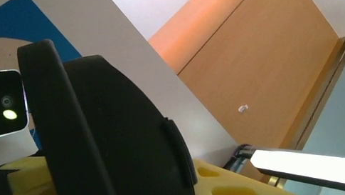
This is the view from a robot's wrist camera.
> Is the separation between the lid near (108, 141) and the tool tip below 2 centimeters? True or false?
false
